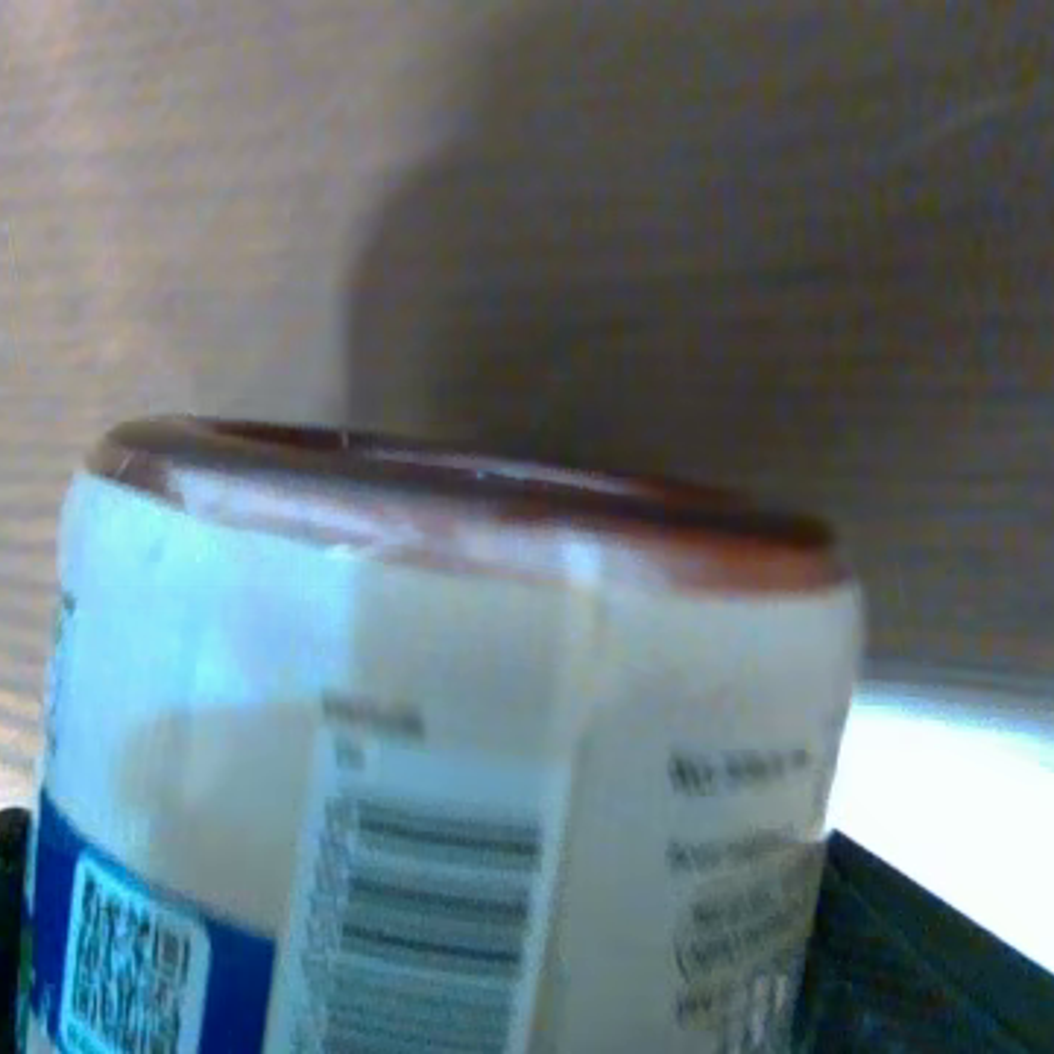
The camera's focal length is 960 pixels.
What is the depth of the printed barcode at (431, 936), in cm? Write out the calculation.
Actual size: about 1.4 cm
Endpoints: (312, 921), (529, 949)
Apparent size = sqrt((529 - 312)^2 + (949 - 921)^2) = 219 px
Depth = focal length * actual size / apparent size = 960 * 1.4 / 219 = 6.1 cm
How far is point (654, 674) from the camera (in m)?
0.063
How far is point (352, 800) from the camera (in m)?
0.062
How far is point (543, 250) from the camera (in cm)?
11.0
